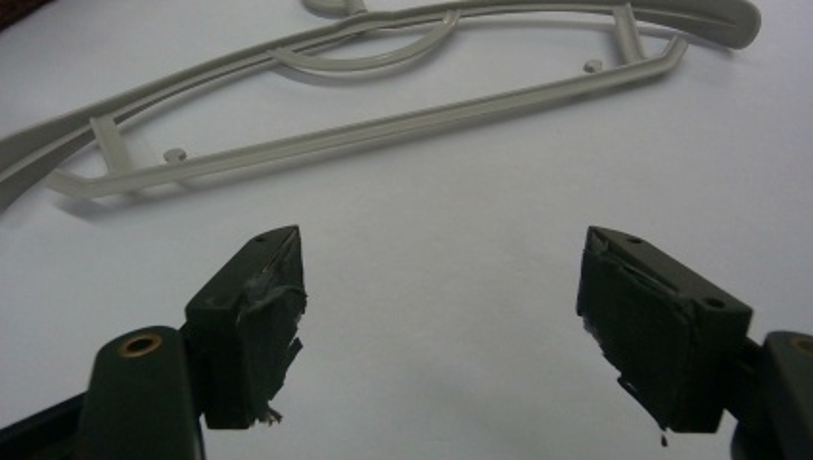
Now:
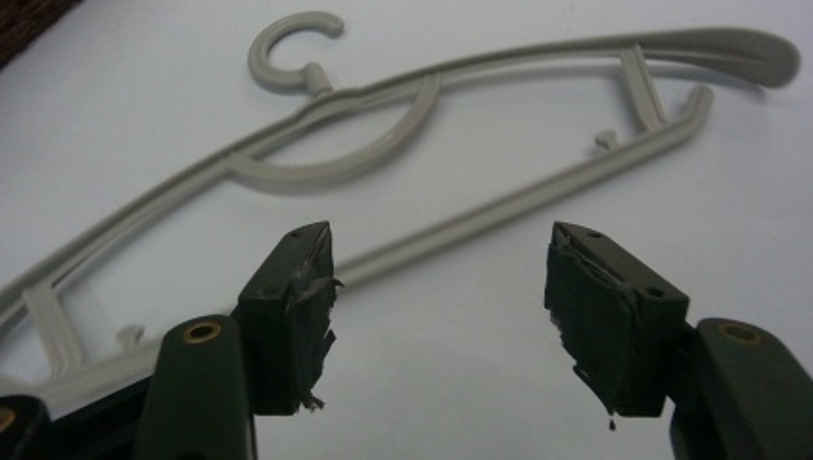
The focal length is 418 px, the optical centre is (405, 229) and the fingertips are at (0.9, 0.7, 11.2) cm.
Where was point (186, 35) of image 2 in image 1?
out of view
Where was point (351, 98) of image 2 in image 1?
[384, 21]
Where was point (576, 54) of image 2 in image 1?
[575, 6]
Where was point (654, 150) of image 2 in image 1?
[632, 78]
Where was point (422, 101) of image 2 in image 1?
[442, 25]
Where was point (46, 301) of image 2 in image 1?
[109, 129]
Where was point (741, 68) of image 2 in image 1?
[713, 29]
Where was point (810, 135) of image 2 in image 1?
[766, 85]
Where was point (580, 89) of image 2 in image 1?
[575, 34]
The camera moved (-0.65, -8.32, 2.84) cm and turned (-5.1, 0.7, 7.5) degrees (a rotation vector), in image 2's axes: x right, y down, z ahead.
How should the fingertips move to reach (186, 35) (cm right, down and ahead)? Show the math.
Same point in image 1: out of view, so can't triangulate
Depth ≈ 27.3 cm
Right of the camera ≈ -14.4 cm
Down from the camera ≈ -12.8 cm
Offset = (right, down, depth) - fingertips = (-14.4, -12.8, 27.3) - (0.9, 0.7, 11.2) = (-15.3, -13.5, 16.1) cm
If I closed now, would that point be between the fingertips? no
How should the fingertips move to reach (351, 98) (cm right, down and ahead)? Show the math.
Same point in image 1: (384, 21)
Lens distortion: small
Without the rotation = (384, 21) rotated by (5.1, -0.7, -7.5) degrees = (347, -23)
Parallax in y = -23 - 98 = -121 px
Pixels from centre = -23 - 229 = -252 px
Depth = (focal length × move down - pixels from centre × move ahead) / parallax = (418 × (-8.32) - (-252) × 2.84) / (-121) = (-3477.76 - (-715.68)) / (-121) = -2762.08 / (-121) = 22.8 cm
Right of the camera = (x - centre x) × depth / focal length = (351 - 405) × 22.8 / 418 = -2.9 cm
Down from the camera = (y - centre y) × depth / focal length = (98 - 229) × 22.8 / 418 = -7.1 cm
Offset = (right, down, depth) - fingertips = (-2.9, -7.1, 22.8) - (0.9, 0.7, 11.2) = (-3.8, -7.8, 11.6) cm
If I closed now, would that point be between the fingertips? no
